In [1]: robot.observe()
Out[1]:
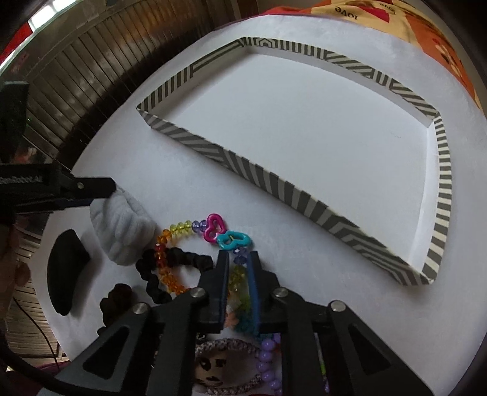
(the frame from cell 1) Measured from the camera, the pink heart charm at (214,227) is 14 centimeters away.
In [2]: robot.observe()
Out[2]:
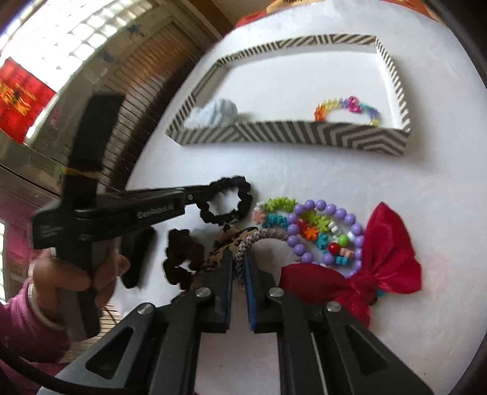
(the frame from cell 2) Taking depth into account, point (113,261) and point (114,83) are 52 centimeters apart.
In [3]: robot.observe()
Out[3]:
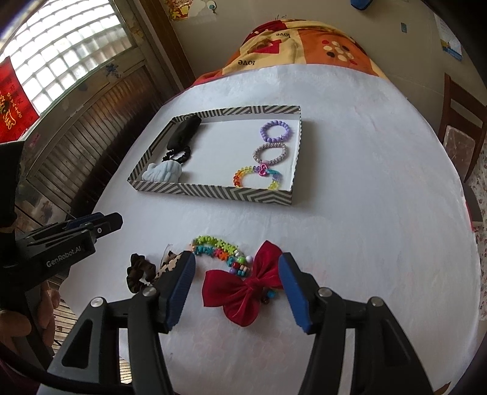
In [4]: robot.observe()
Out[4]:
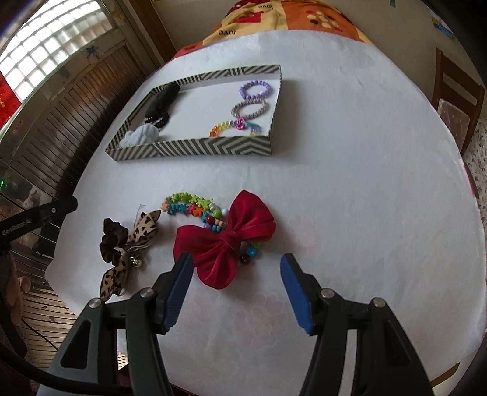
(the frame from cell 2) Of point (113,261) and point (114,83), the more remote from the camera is point (114,83).
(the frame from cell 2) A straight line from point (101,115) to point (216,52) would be 47 centimeters long.
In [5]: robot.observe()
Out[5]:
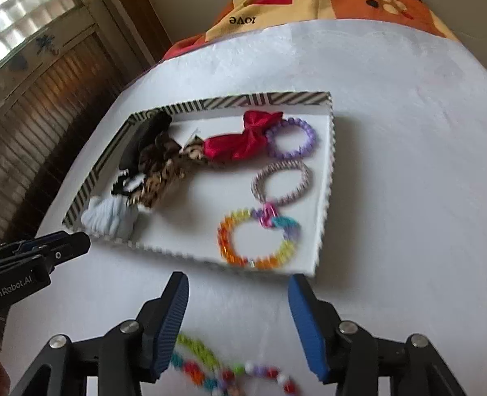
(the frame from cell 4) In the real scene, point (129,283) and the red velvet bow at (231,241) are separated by 16 centimeters, point to point.
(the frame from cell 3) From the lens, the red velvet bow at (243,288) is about 20 centimeters away.
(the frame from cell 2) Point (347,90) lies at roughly 17 centimeters from the camera.
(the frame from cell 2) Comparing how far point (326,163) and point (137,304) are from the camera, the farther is point (137,304).
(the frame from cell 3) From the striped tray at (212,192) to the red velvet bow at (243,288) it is 15 centimeters.
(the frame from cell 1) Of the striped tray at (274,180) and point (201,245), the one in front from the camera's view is the striped tray at (274,180).
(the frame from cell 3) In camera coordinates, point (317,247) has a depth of 22 centimeters.
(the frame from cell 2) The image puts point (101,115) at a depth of 9 centimeters.
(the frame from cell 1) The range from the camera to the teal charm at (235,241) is 13 centimeters.
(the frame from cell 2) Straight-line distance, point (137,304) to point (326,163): 32 centimeters.
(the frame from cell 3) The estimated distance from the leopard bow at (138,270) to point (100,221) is 11 centimeters.
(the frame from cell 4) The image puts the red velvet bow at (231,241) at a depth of 17 centimeters.
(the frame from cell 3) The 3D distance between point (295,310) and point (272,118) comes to 39 centimeters.
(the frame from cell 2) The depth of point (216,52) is 38 centimeters.
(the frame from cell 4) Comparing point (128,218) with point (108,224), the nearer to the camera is point (108,224).
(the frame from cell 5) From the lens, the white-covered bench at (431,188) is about 21 centimeters away.
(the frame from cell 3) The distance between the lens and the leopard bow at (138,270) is 23 centimeters.
